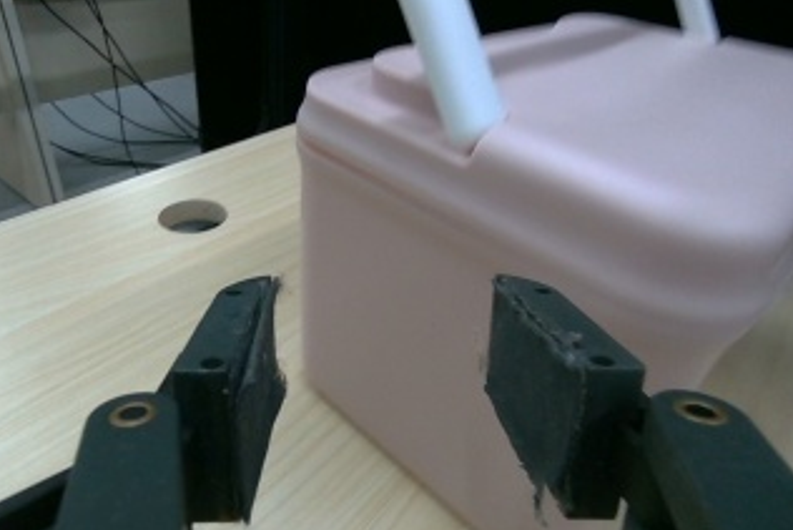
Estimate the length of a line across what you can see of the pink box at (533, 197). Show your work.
Real span ~ 15.0 cm
Opposite edges: (349, 63), (732, 343)
Span in pixels = sqrt((732 - 349)**2 + (343 - 63)**2) = 474 px
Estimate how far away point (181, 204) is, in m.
0.41
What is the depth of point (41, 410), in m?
0.25
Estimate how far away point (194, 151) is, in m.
1.82
